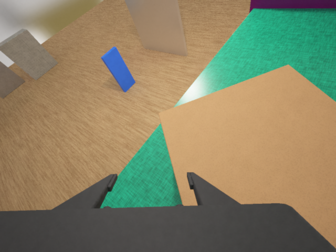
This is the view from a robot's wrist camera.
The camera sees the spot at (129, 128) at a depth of 5 ft.
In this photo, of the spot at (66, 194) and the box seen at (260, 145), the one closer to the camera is the box seen at (260, 145).
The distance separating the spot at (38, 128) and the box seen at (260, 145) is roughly 7 ft.
